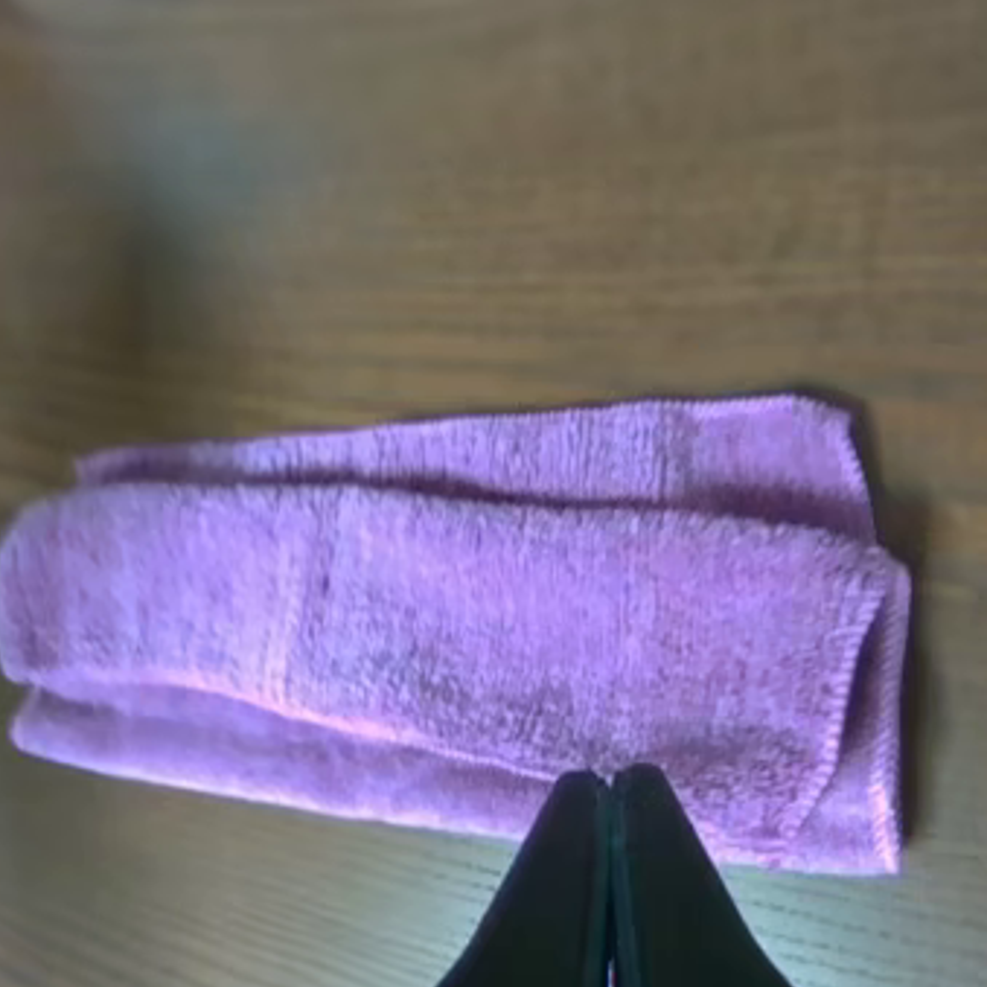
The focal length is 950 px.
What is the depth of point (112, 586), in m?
0.33
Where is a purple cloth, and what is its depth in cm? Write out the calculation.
Position in the image: (368, 624)
Edges: (441, 828), (456, 421)
Span in pixels = sqrt((456 - 441)^2 + (828 - 421)^2) = 407 px
Real span ≈ 12.2 cm
Distance = focal length * real span / span in pixels = 950 * 12.2 / 407 = 28.5 cm
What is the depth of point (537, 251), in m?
0.30
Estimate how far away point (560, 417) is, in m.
0.28
